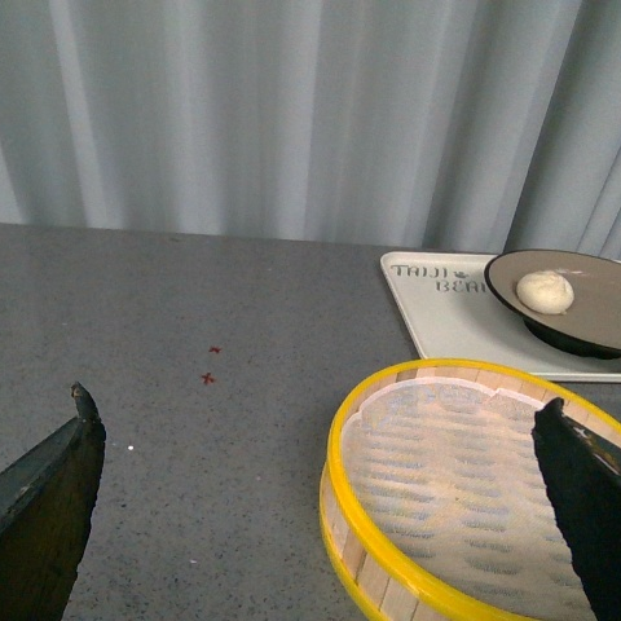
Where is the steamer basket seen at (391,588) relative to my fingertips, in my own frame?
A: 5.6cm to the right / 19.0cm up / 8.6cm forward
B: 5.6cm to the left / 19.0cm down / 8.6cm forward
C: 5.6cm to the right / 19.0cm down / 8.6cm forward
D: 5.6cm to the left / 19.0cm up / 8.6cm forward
C
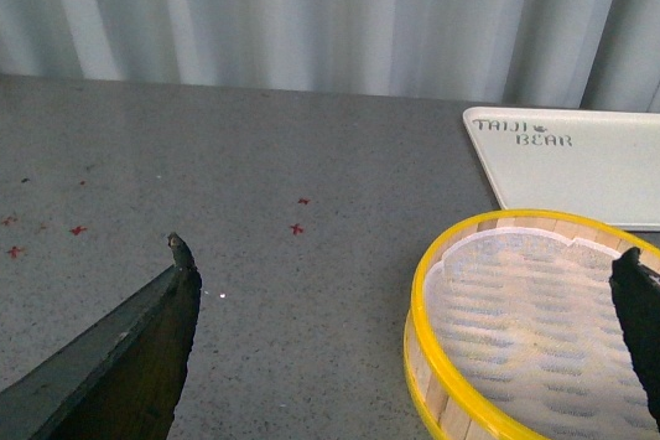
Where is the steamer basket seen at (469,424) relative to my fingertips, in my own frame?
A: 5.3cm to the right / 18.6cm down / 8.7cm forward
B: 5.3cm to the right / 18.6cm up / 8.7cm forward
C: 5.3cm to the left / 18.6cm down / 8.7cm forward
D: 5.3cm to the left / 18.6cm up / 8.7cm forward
A
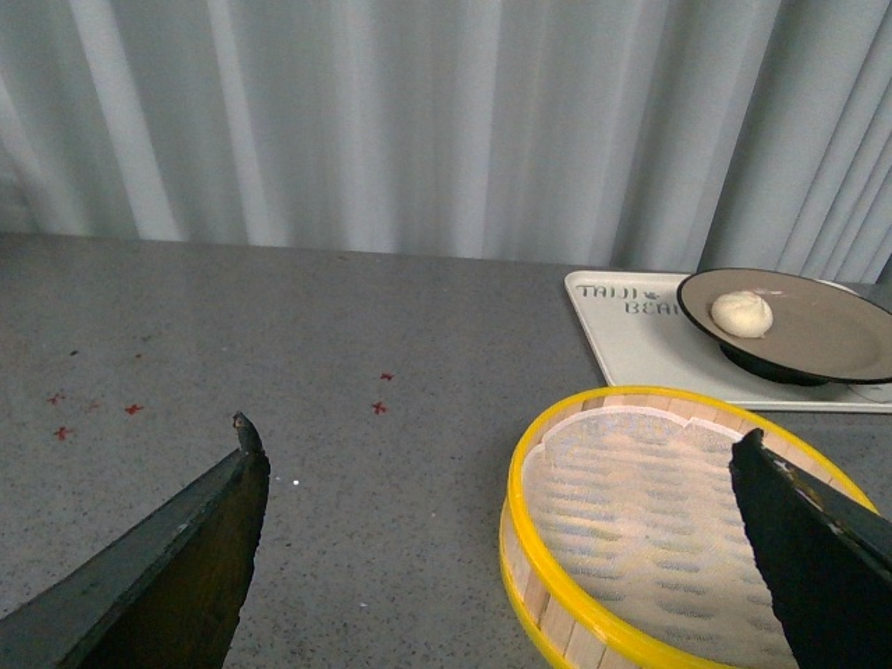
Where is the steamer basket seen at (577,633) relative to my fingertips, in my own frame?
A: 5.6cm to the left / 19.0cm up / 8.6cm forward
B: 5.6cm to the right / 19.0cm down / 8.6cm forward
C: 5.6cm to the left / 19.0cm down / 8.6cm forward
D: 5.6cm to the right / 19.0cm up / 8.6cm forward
B
